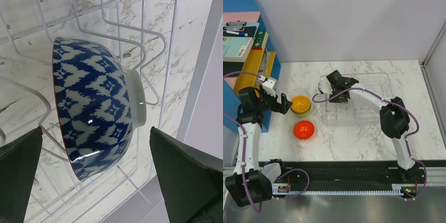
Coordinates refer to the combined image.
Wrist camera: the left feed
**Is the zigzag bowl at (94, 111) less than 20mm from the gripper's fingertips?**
no

